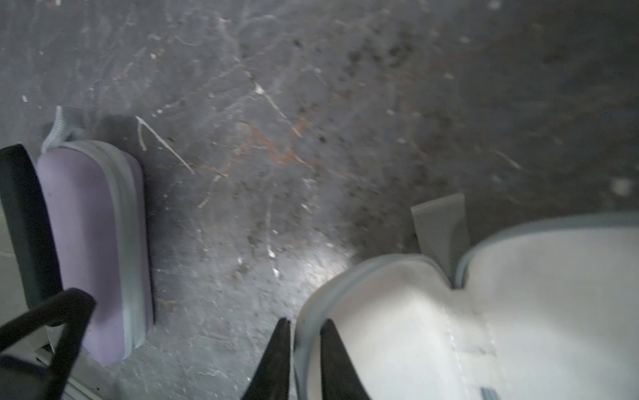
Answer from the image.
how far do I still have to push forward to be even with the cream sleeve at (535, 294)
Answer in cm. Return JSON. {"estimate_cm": 0.6}
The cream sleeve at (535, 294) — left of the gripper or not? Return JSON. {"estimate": false}
